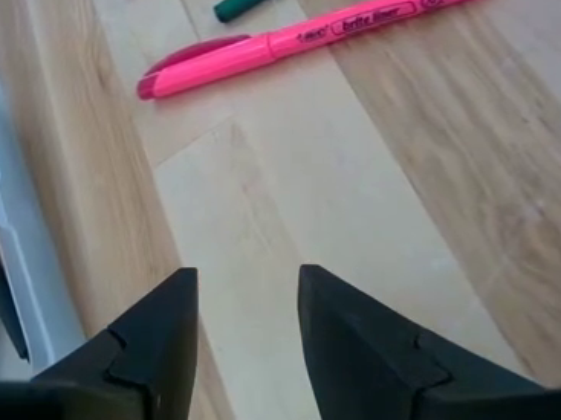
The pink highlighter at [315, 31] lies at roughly 7 inches from the camera.
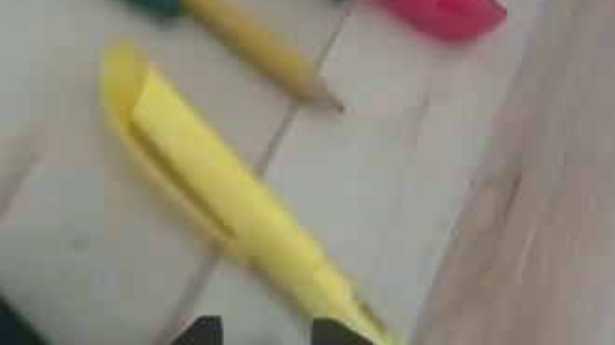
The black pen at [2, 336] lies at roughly 4 inches from the camera.
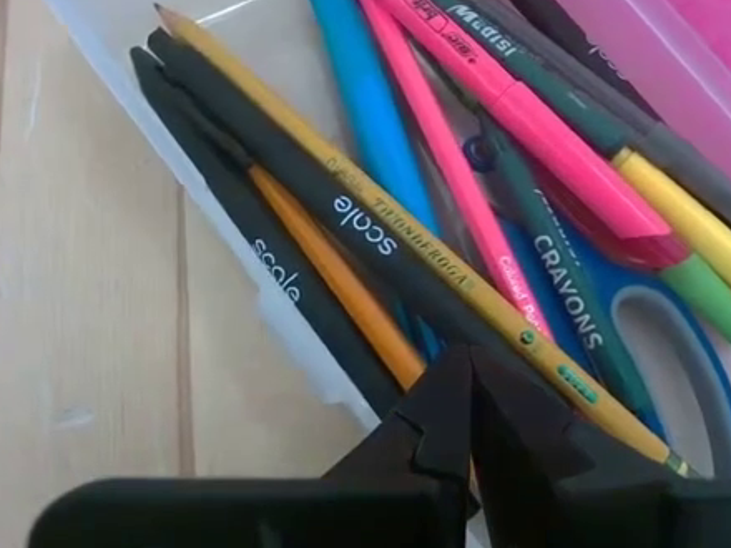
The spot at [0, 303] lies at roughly 5 inches from the camera.
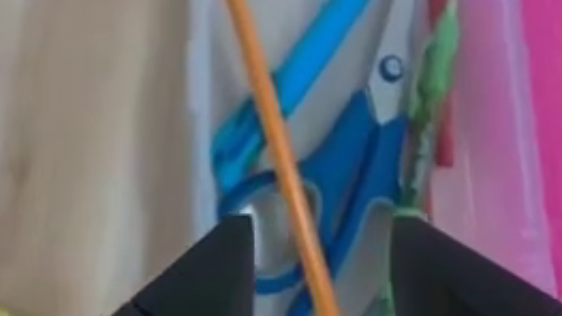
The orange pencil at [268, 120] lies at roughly 10 inches from the camera.
